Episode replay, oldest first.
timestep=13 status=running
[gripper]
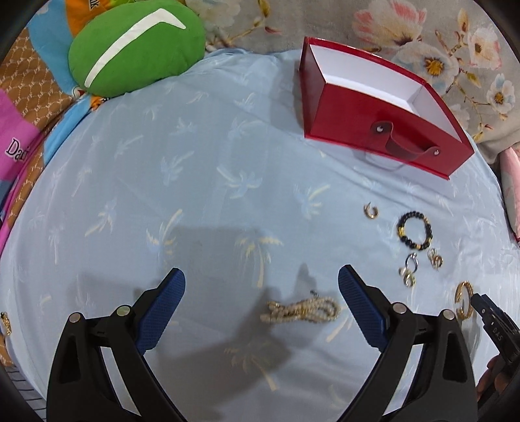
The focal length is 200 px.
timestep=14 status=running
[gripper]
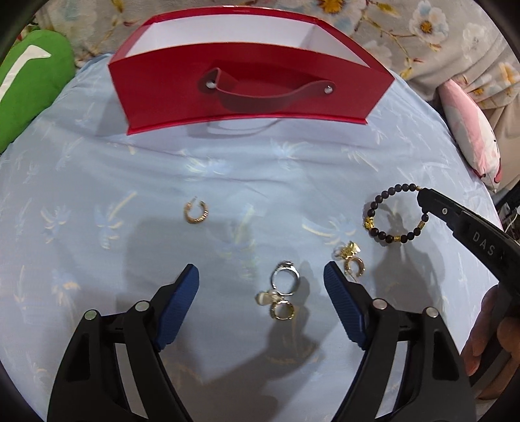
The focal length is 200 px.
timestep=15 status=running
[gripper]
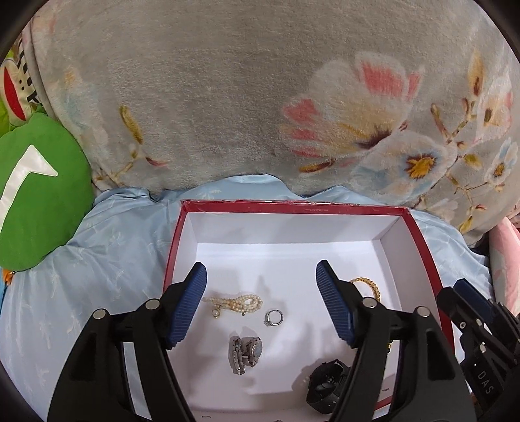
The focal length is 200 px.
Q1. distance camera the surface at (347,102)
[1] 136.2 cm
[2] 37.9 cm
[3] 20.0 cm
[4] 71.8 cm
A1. [3]

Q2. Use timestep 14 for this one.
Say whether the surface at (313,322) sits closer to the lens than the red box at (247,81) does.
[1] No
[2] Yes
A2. [2]

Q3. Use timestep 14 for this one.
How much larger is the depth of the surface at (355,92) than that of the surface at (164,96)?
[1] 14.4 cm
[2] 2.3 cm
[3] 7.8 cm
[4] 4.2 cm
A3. [4]

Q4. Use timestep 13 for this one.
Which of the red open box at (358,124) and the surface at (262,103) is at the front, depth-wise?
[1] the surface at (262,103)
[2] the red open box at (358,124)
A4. [2]

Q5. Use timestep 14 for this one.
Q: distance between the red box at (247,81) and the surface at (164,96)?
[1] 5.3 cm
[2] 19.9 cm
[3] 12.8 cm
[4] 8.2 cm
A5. [4]

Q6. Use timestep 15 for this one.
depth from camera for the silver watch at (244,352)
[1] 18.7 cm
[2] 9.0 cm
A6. [1]

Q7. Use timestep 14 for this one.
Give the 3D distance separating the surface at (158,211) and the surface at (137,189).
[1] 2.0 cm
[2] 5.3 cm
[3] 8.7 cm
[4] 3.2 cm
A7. [4]

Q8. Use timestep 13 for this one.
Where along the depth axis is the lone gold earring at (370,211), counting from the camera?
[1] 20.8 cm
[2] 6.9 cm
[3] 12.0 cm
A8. [1]

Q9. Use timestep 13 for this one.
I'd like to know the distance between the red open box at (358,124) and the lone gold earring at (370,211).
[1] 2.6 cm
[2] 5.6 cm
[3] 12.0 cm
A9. [3]

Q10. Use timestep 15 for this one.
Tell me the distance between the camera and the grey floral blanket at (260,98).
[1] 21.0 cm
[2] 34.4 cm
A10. [1]

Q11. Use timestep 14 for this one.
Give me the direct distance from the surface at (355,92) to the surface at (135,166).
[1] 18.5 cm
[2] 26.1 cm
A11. [2]

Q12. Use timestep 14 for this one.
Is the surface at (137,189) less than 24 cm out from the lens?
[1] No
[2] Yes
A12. [2]

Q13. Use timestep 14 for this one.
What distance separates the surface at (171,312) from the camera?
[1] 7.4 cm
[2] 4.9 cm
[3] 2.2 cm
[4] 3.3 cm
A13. [1]

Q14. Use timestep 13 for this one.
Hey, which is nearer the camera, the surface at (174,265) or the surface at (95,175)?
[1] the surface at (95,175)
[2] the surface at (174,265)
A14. [2]

